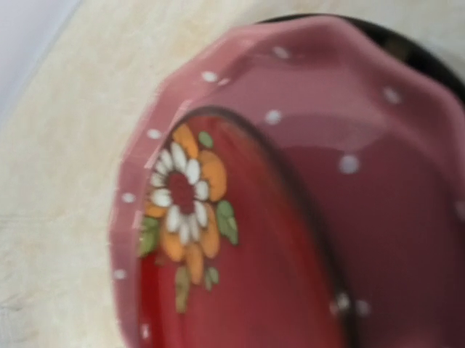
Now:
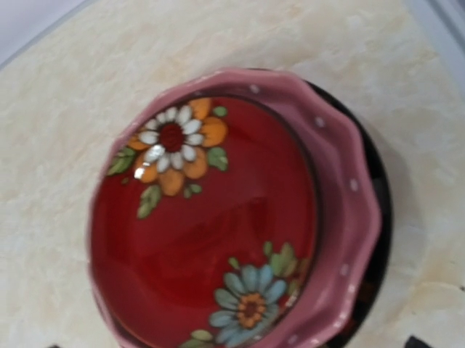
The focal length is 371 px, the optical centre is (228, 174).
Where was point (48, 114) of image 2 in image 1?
[78, 116]
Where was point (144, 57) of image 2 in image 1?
[159, 28]
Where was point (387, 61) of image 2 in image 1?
out of view
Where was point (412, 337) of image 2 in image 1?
out of view
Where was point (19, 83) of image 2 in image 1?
[50, 86]
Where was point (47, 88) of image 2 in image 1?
[73, 86]
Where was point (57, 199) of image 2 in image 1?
[100, 214]
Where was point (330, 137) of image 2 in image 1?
[413, 121]
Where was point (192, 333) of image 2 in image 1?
out of view
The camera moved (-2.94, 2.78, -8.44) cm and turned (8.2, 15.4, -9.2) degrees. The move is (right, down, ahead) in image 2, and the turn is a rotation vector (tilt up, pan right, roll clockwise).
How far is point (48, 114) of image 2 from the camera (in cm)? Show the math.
Same point in image 1: (78, 116)
Lens distortion: too large to triangulate
Depth by eye ≈ 40.2 cm
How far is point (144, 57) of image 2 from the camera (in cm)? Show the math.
Same point in image 1: (159, 28)
Lens distortion: too large to triangulate
Depth by eye ≈ 36.2 cm
